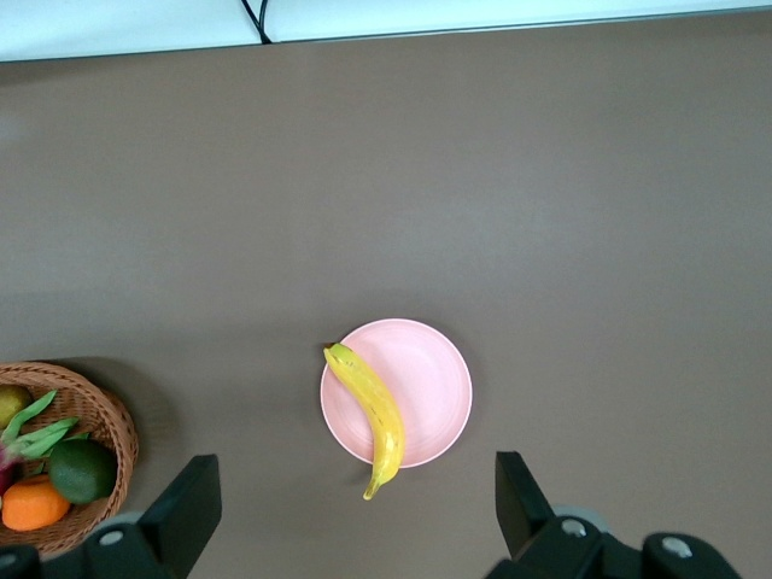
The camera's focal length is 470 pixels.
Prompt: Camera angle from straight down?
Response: 3 degrees

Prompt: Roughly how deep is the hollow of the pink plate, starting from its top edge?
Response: 1.6 cm

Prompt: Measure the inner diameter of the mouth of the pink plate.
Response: 18.3 cm

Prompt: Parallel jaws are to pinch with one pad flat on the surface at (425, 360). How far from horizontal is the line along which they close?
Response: 86 degrees

